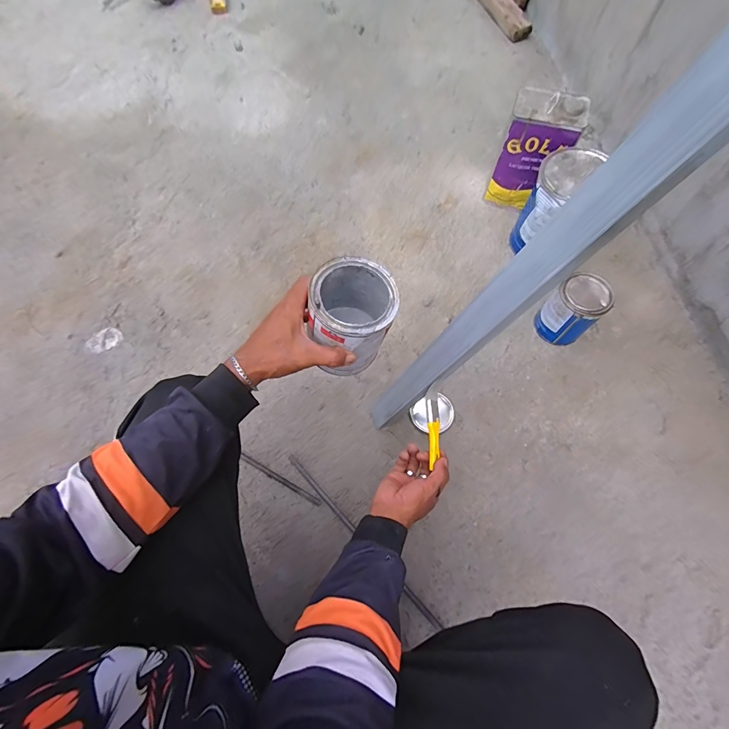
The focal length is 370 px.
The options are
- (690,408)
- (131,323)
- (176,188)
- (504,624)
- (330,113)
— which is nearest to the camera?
(504,624)

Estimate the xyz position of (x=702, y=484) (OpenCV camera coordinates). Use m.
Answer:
(0.652, 0.231, 0.713)

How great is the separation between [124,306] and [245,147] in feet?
1.875

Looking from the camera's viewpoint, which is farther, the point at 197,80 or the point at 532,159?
the point at 197,80

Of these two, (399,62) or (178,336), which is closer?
(178,336)

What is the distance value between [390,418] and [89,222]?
0.974m

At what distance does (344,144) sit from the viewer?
3.535 feet

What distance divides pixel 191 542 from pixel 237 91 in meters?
1.314

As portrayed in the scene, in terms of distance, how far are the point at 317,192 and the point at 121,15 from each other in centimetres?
110.6

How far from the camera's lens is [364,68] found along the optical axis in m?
1.208

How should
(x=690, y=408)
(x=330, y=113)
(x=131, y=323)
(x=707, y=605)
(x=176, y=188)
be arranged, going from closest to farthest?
1. (x=707, y=605)
2. (x=690, y=408)
3. (x=131, y=323)
4. (x=176, y=188)
5. (x=330, y=113)

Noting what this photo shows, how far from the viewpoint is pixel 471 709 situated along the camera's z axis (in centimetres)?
32.3

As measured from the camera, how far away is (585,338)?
0.838 meters

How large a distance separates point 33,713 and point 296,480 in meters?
0.529

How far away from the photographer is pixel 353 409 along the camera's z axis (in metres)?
0.793

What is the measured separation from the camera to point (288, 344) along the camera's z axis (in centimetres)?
41.4

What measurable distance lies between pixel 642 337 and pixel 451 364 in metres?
0.594

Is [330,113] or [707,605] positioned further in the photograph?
[330,113]

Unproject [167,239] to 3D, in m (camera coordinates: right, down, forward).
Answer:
(-0.525, -0.333, 0.984)

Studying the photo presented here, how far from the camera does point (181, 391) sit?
0.408 meters

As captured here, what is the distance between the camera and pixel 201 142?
1092 millimetres

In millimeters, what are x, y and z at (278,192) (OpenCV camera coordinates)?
(-236, -472, 1012)

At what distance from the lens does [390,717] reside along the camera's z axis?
318mm
